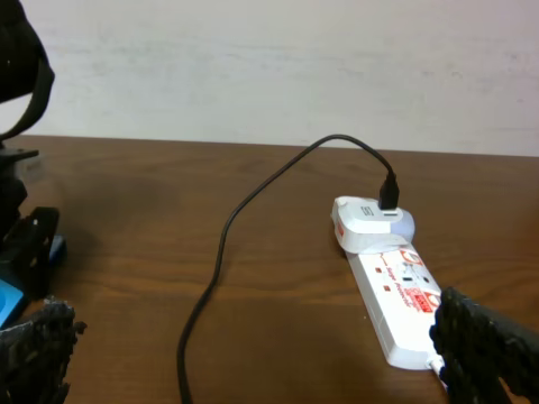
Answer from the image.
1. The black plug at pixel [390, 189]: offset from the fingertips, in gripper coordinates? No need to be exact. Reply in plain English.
The TCP reaches the black plug at pixel [390, 189] after a tool-frame translation of 13 cm to the right, 6 cm down and 24 cm forward.
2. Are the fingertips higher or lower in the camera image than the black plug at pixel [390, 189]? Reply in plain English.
The fingertips are lower in the camera image.
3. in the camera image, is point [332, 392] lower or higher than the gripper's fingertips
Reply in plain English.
Point [332, 392] is lower in the camera image.
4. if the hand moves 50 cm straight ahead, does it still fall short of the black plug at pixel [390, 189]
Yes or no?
No
